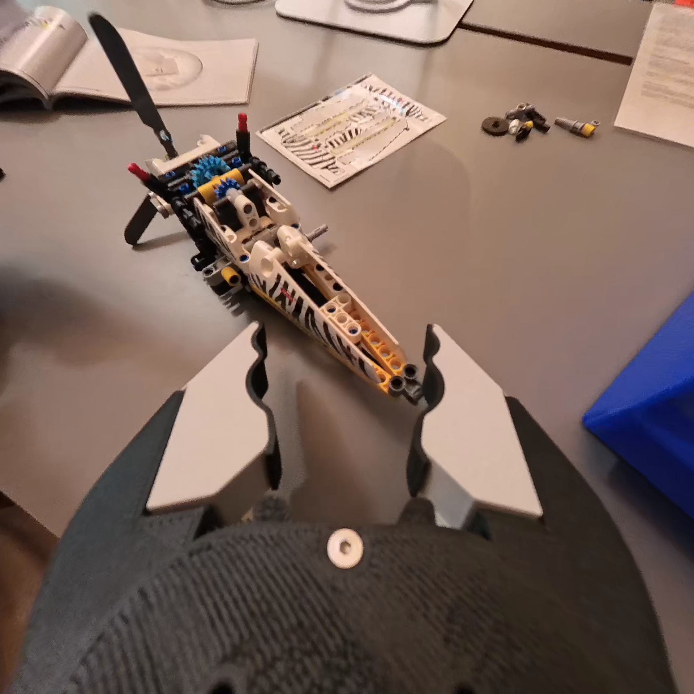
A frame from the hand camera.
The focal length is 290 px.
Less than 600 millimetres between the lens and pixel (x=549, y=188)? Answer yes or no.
yes

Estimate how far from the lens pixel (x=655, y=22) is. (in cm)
33.9 centimetres or so.

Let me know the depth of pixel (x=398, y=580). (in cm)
4.6 centimetres.

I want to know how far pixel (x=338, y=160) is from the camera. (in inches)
9.8 inches.

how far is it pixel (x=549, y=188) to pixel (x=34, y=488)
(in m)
0.387 metres or so.

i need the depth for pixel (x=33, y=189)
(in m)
0.239 metres from the camera.

